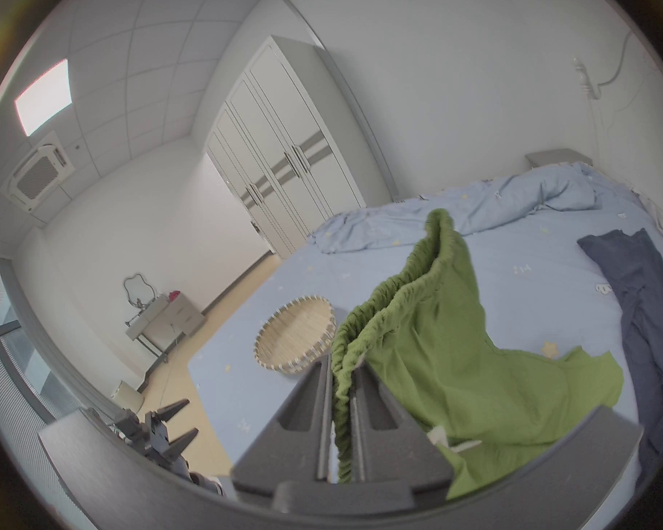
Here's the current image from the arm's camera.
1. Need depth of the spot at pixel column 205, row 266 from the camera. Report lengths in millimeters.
That's 3297 mm.
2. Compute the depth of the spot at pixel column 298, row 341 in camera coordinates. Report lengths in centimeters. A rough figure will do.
Close to 59 cm.
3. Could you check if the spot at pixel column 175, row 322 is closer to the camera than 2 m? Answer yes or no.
No
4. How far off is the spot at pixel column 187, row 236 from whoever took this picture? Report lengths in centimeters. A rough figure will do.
Somewhere near 302 cm.
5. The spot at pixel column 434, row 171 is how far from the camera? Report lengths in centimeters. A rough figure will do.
I'd estimate 133 cm.
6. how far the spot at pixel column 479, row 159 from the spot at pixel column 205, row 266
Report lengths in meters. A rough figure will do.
Best guess: 4.30 m.
